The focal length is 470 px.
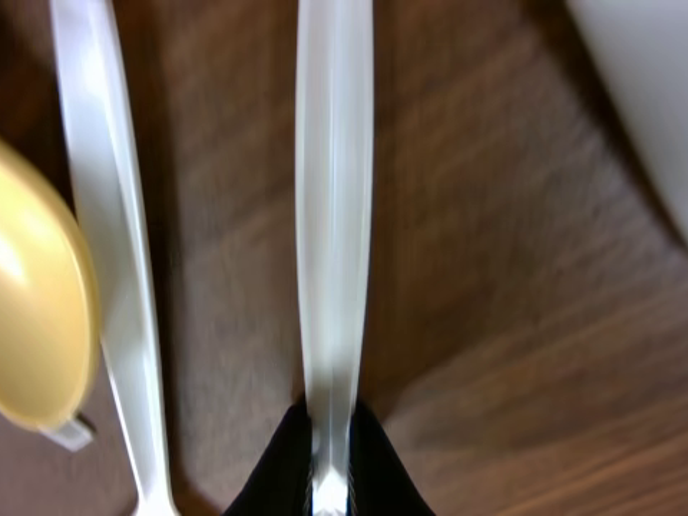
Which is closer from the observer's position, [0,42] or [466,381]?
[0,42]

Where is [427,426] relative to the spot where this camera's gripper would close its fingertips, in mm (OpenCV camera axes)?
(20, 0, 1)

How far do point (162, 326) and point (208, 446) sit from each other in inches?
1.25

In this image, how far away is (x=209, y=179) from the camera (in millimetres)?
73

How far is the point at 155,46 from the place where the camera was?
64mm

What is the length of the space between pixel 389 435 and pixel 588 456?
43 millimetres

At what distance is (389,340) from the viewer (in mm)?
86

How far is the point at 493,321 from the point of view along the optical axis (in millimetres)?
85

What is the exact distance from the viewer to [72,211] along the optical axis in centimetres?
7.2

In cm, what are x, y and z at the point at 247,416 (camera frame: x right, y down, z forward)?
(-2.0, 3.3, 9.5)

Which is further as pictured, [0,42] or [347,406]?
[347,406]

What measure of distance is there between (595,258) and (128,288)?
7.8 cm

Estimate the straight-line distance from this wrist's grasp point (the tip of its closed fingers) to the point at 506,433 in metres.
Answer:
0.037

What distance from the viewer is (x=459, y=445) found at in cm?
9.9

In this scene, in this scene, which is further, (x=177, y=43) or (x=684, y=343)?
(x=684, y=343)

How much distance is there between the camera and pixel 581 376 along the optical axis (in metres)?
0.090

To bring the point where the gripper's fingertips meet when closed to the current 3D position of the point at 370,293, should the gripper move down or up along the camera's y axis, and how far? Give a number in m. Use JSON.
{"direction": "up", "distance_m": 0.028}

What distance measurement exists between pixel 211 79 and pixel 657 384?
97 millimetres

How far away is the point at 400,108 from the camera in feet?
0.222

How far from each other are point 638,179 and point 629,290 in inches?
0.79

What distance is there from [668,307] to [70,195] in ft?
0.337

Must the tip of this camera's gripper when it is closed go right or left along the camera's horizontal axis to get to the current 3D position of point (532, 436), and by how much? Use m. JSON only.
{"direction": "right", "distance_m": 0.042}

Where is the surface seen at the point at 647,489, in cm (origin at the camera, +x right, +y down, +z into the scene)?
(6.7, 5.1, 10.5)

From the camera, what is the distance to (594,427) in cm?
9.6

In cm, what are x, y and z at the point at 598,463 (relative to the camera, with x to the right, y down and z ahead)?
(5.5, 4.4, 10.1)
